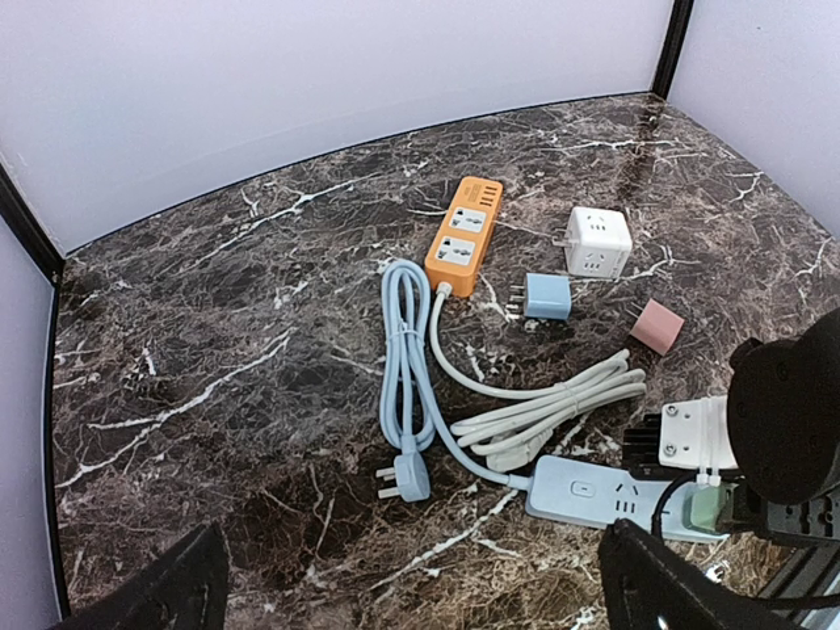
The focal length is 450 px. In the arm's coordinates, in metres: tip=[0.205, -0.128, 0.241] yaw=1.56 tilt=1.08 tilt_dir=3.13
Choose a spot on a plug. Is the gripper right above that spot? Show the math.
Plug: pixel (410, 471)
Spot straight below the gripper: (419, 596)
Error right in the picture: about -0.006 m
Error up in the picture: about 0.087 m
Picture right, in the arm's axes = (cos(yaw), sin(yaw)) = (cos(1.56), sin(1.56)) = (0.011, 1.000)
Picture up, in the arm's axes = (-sin(yaw), cos(yaw)) = (-1.000, 0.011)
Move = error right * picture right + error up * picture up = -0.006 * (0.011, 1.000) + 0.087 * (-1.000, 0.011) = (-0.087, -0.005) m
New position = tip + move = (0.205, -0.128) + (-0.087, -0.005) = (0.118, -0.133) m
Length of the move = sqrt((-0.087)^2 + (-0.005)^2) = 0.087 m
Lined up (within 0.02 m)? 0.087 >= 0.02, so no
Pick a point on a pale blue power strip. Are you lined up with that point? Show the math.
Pale blue power strip: pixel (579, 492)
Spot straight below the gripper: (419, 596)
Error right in the picture: about 0.117 m
Error up in the picture: about 0.065 m
Picture right, in the arm's axes = (cos(yaw), sin(yaw)) = (cos(1.56), sin(1.56)) = (0.011, 1.000)
Picture up, in the arm's axes = (-sin(yaw), cos(yaw)) = (-1.000, 0.011)
Move = error right * picture right + error up * picture up = 0.117 * (0.011, 1.000) + 0.065 * (-1.000, 0.011) = (-0.064, 0.118) m
New position = tip + move = (0.205, -0.128) + (-0.064, 0.118) = (0.141, -0.010) m
Length of the move = sqrt((-0.064)^2 + 0.118^2) = 0.134 m
Lined up (within 0.02 m)? 0.134 >= 0.02, so no
